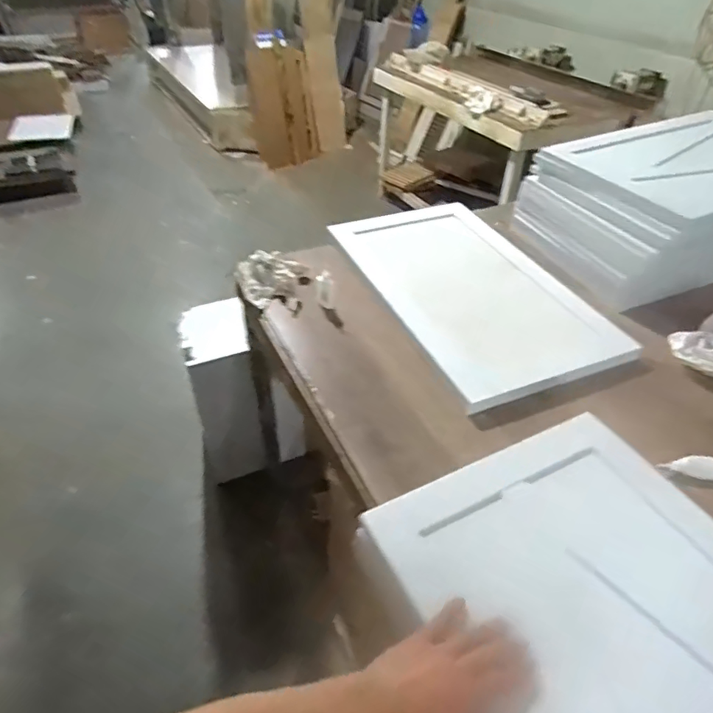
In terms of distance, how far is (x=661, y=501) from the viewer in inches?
26.31

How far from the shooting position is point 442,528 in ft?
2.071

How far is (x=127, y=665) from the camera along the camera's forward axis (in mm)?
1706

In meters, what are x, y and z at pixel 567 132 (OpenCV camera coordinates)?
(0.923, -0.981, 2.276)

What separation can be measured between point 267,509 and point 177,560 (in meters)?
0.366

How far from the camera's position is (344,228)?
4.378 feet

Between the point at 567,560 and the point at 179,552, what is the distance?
1.637 metres

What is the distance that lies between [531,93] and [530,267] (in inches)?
67.46

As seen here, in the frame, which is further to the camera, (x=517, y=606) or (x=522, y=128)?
(x=522, y=128)

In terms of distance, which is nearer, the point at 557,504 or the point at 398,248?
the point at 557,504

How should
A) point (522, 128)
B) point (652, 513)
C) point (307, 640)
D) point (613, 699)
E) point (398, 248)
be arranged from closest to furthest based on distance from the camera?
point (613, 699) → point (652, 513) → point (398, 248) → point (307, 640) → point (522, 128)

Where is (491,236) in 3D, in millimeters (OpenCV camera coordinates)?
(338, -301, 1301)

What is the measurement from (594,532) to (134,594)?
5.549ft

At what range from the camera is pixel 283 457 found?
176.2 centimetres

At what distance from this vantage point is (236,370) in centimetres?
180.1

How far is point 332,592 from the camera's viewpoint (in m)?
1.466

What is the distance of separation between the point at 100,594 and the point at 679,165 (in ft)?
6.956

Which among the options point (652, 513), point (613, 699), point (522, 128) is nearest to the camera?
point (613, 699)

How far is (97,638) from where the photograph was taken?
169.8 centimetres

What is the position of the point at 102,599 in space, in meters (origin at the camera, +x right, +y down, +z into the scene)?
(-0.862, 0.822, 1.762)

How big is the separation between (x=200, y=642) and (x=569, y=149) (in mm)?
1929

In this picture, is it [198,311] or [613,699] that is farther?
[198,311]

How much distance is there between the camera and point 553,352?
39.64 inches
